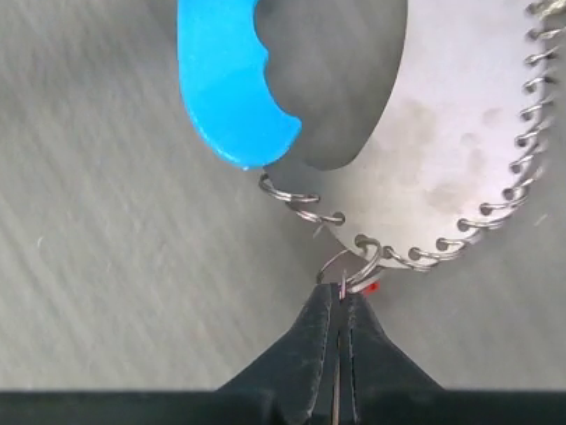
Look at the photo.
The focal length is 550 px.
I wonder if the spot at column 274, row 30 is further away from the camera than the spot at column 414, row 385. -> yes
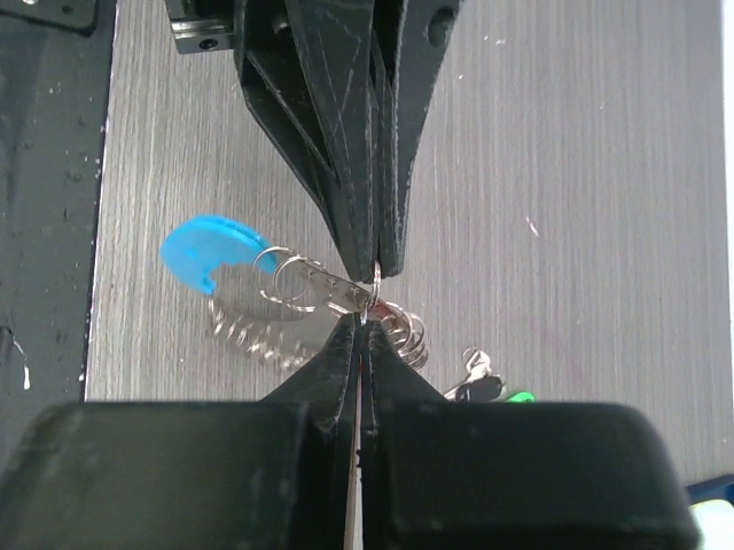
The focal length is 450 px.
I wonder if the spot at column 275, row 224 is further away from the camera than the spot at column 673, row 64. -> no
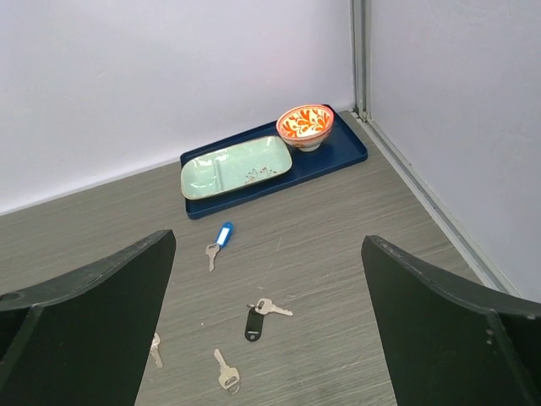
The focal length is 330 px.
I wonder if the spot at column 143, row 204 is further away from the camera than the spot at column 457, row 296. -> yes
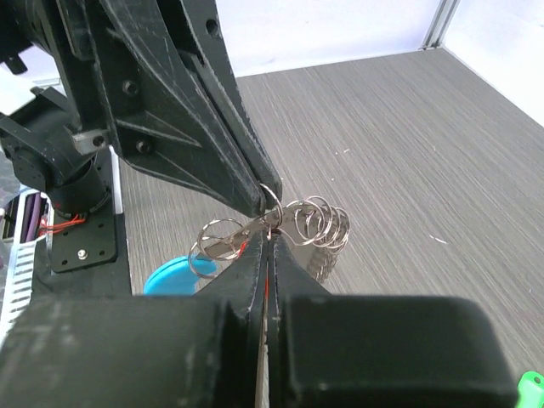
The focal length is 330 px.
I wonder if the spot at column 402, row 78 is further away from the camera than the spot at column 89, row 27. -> yes
